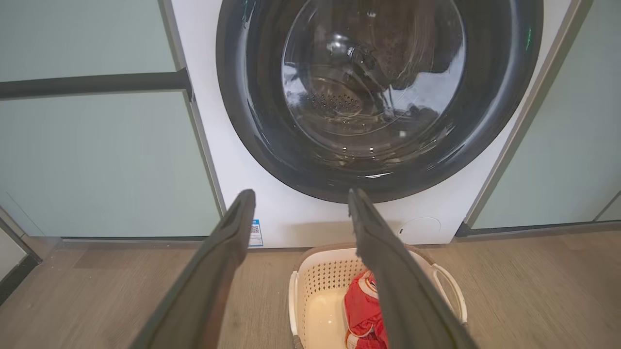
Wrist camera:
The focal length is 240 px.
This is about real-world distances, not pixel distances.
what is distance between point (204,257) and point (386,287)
It's about 0.057 m.
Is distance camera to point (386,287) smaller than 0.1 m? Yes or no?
yes
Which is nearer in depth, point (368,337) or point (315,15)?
Pretty sure it's point (315,15).
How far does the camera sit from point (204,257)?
I'd estimate 0.075 m.
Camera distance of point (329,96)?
That's 0.444 m.
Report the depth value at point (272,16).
Approximately 0.341 m.
